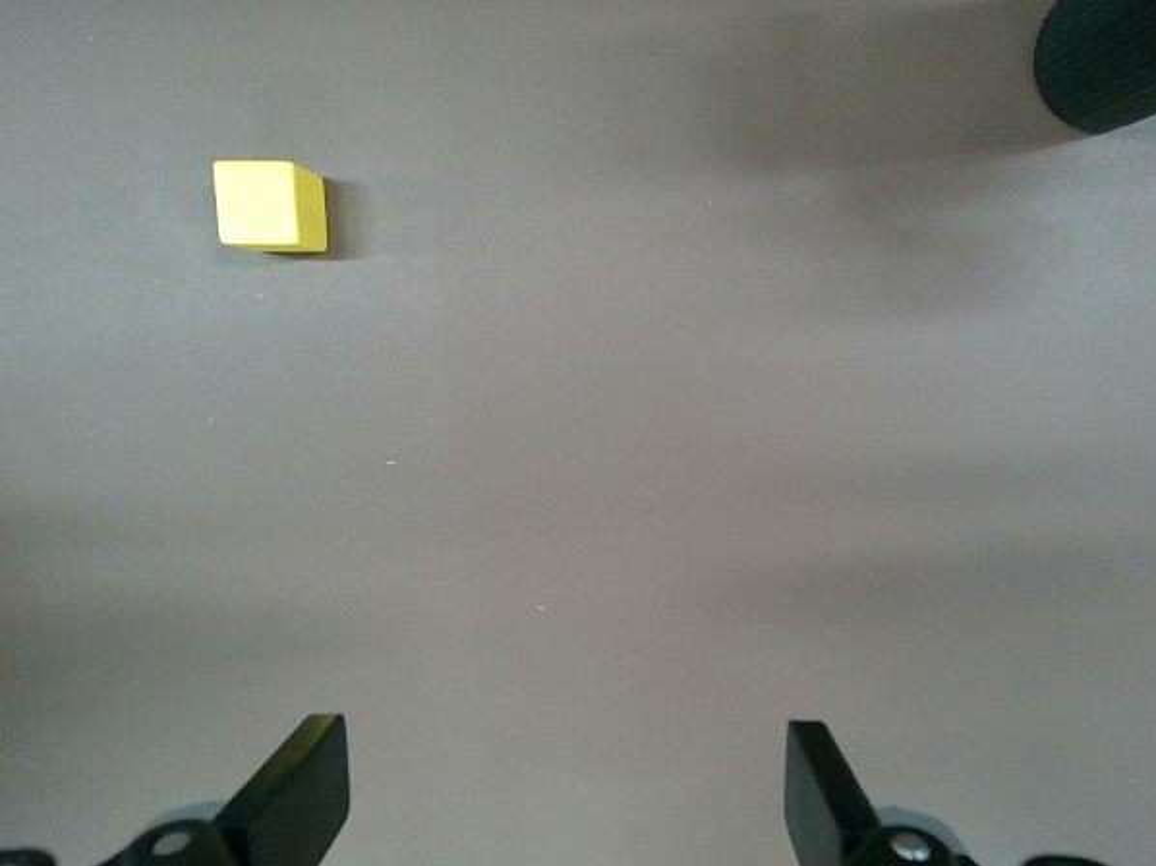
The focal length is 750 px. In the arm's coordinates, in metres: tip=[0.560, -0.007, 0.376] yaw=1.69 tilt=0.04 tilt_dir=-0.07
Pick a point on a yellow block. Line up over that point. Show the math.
Yellow block: at (267, 202)
Spot straight below the gripper: (607, 468)
Error right in the picture: about -0.204 m
Error up in the picture: about 0.175 m
Picture right, in the arm's axes = (cos(yaw), sin(yaw)) = (cos(1.69), sin(1.69)) = (-0.119, 0.993)
Picture up, in the arm's axes = (-sin(yaw), cos(yaw)) = (-0.993, -0.119)
Move = error right * picture right + error up * picture up = -0.204 * (-0.119, 0.993) + 0.175 * (-0.993, -0.119) = (-0.149, -0.223) m
Goal = tip + move = (0.560, -0.007) + (-0.149, -0.223) = (0.411, -0.230) m
Length of the move = sqrt((-0.149)^2 + (-0.223)^2) = 0.268 m
Lined up before the move (within 0.02 m)? 0.268 >= 0.02, so no
